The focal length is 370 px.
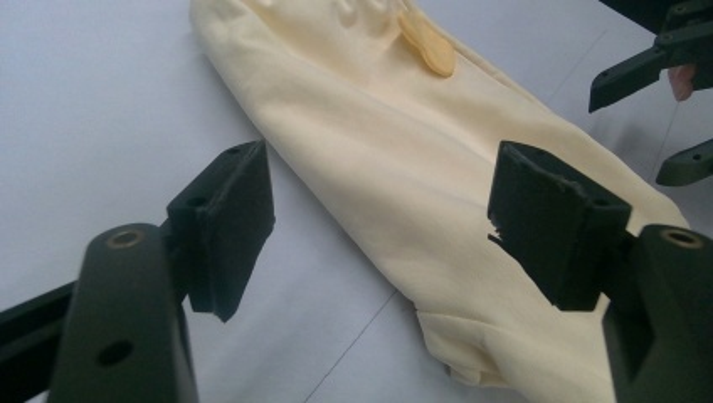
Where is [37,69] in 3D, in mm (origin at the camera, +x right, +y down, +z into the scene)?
(-164, -68, 187)

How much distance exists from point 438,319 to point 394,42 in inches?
6.47

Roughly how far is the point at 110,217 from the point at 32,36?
0.124m

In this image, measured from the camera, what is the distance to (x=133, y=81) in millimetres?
198

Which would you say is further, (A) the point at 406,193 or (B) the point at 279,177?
(B) the point at 279,177

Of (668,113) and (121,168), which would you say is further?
(668,113)

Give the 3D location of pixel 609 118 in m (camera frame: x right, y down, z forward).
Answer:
(0.209, -0.068, 0.296)

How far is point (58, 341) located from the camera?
6.3 cm

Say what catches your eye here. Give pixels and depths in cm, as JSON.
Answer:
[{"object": "white table", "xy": [91, 93], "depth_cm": 18.8}]

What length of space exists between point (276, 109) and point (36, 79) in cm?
12.7

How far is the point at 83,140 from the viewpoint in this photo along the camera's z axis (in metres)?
0.173

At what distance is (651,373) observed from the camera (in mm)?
56

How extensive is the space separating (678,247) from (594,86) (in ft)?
0.596

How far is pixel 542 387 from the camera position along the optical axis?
5.43 inches

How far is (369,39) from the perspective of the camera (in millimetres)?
219

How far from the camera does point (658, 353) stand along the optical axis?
0.182ft

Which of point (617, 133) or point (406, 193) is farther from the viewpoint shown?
point (617, 133)

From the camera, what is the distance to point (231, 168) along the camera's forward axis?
0.295 ft
